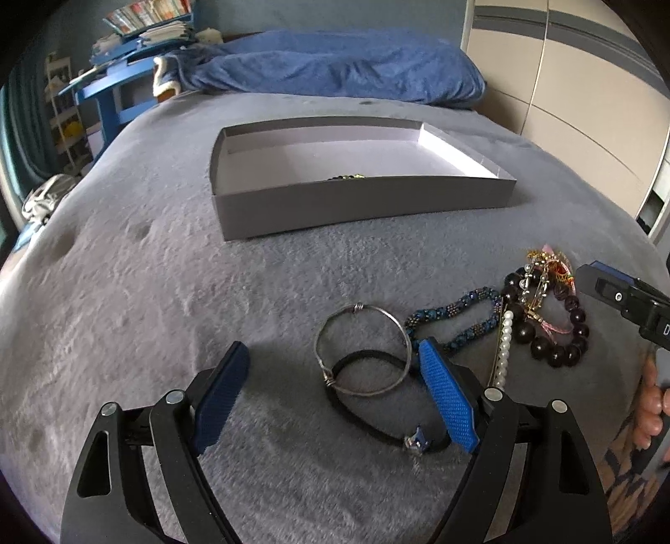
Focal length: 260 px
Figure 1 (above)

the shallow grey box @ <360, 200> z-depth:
0.17 m
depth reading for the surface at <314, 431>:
0.09 m
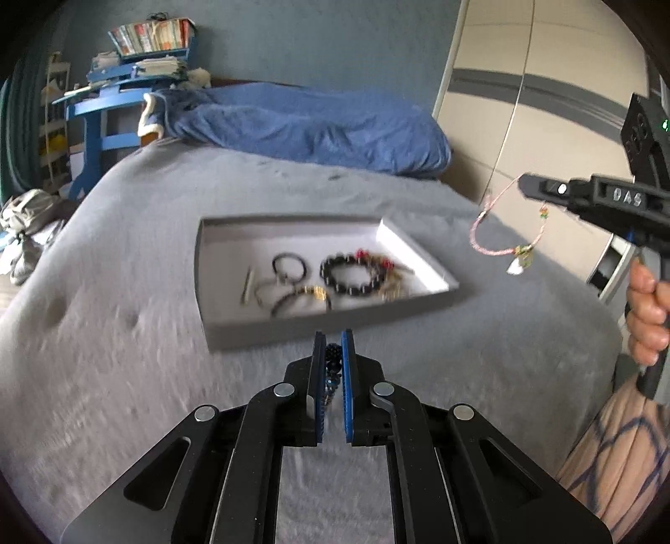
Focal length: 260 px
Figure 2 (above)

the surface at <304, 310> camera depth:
0.26 m
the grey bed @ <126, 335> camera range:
0.17 m
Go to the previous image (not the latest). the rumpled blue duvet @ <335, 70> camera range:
0.76 m
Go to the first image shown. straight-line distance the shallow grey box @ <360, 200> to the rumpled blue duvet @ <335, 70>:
0.94 m
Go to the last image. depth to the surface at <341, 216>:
0.39 m
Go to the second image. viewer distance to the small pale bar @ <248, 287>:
0.26 m
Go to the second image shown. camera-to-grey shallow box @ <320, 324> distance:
0.22 m
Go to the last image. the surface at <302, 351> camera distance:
0.22 m
